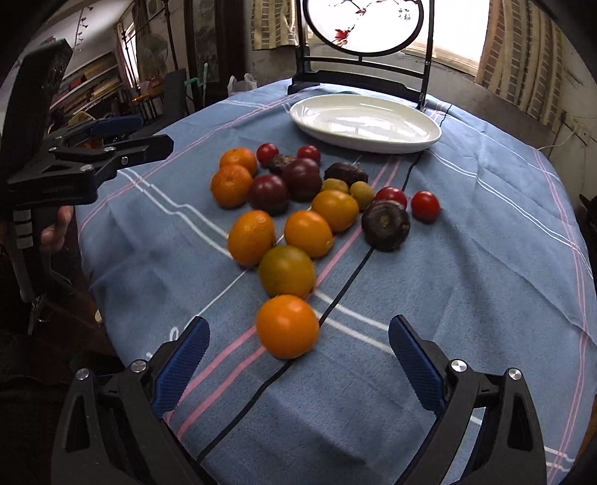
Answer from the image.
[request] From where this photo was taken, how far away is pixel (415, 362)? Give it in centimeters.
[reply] 7.9 cm, roughly.
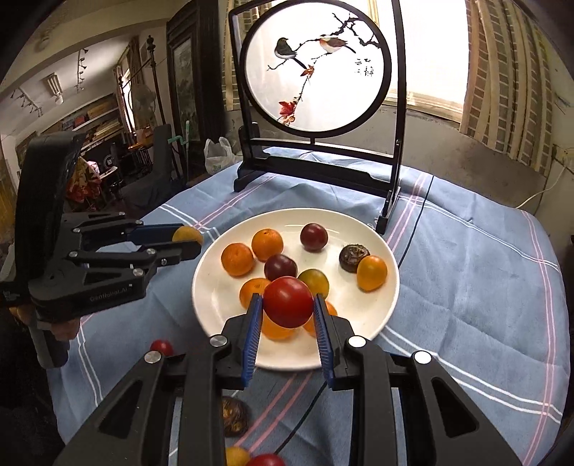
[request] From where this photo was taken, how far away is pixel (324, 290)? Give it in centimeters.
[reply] 23.4 cm, roughly.
